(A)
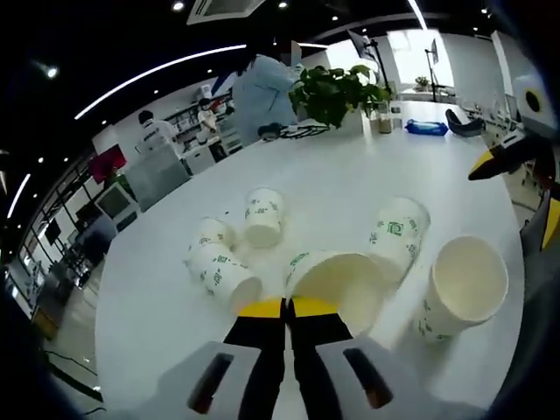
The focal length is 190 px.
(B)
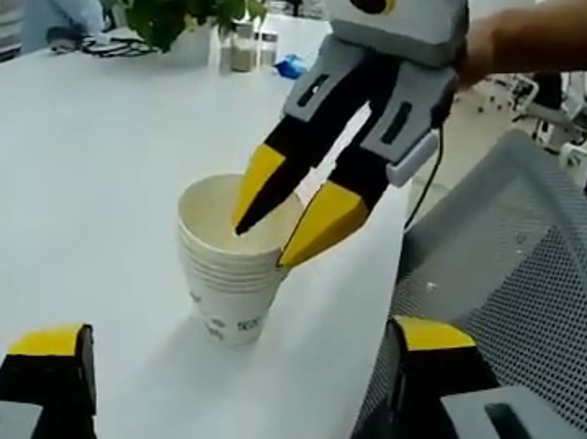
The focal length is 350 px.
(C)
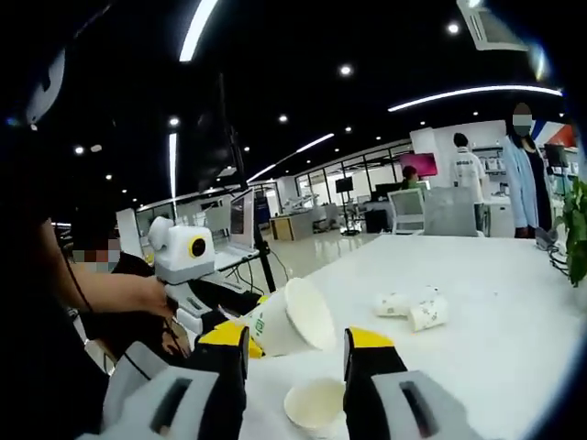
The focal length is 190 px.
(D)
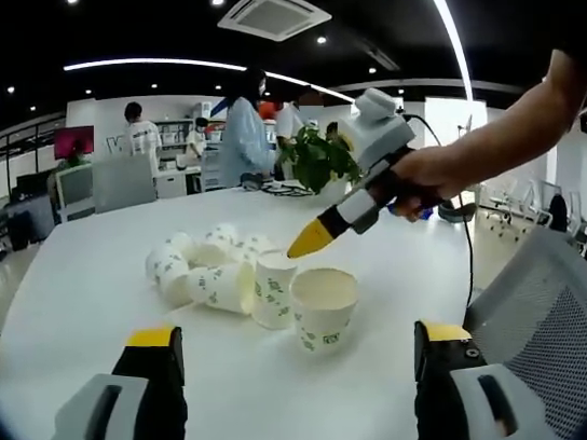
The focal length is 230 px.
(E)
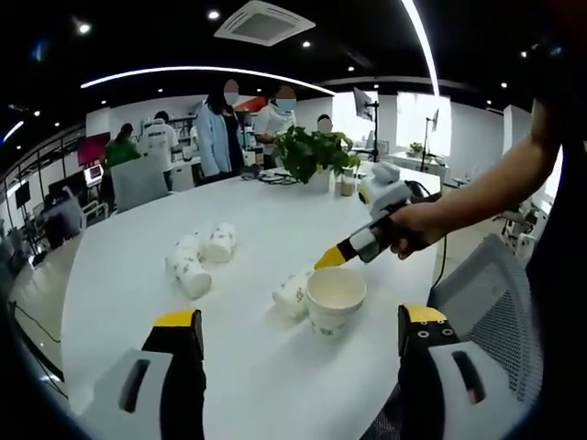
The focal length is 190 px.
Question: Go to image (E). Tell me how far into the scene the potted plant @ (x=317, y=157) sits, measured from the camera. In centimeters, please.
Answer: 77.7cm

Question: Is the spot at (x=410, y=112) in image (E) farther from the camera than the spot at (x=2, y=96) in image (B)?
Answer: yep

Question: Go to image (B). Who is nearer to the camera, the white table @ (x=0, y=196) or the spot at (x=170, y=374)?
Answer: the spot at (x=170, y=374)

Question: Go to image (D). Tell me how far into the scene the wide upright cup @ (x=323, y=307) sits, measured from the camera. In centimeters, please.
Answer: 19.4cm

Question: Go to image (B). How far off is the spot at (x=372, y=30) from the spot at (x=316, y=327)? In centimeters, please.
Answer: 22.2cm

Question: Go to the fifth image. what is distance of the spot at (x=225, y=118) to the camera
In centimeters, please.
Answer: 136.8cm

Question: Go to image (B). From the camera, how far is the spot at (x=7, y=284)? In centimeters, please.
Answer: 23.2cm

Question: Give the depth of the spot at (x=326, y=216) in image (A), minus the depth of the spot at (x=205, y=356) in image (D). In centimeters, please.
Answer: 10.1cm

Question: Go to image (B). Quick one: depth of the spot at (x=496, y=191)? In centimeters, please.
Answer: 29.6cm

